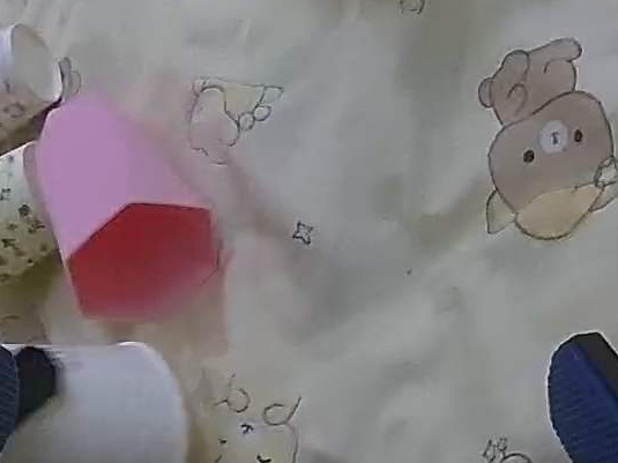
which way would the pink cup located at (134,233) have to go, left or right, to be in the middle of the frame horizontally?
Right.
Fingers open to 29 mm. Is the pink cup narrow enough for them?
No.
